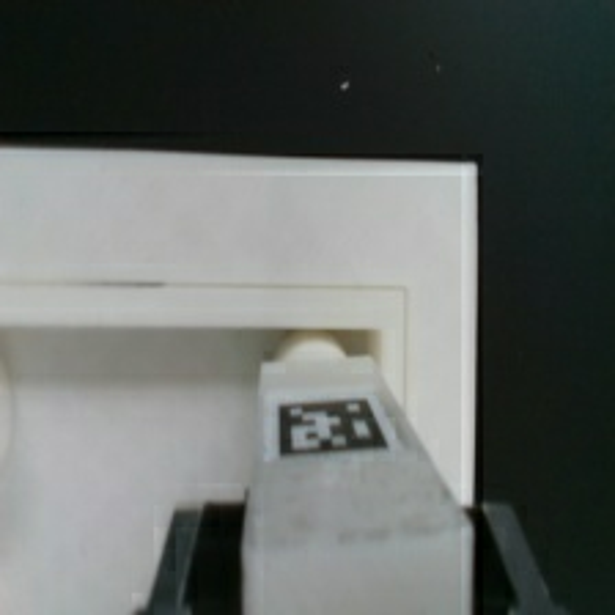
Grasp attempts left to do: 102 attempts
(1) What's the camera depth reading for the tabletop @ (166,248) in cm? Digits only.
Solution: 12.0
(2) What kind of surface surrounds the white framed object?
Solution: A plain, dark surface.
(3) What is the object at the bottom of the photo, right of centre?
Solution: It is a pale gripper finger with a square black-and-white marker on it.
(4) How far from the tabletop @ (166,248) is the surface at (580,75) in cm? Digits only.
Solution: 14.5
(5) At what distance from the camera does the surface at (286,325) appear in cm? Digits only.
Solution: 12.3
(6) depth of the surface at (308,358)
[cm] Digits only.
Solution: 12.7
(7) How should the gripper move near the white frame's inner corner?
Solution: Slowly, without pressing hard on the edge.
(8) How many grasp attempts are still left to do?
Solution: 102 attempts
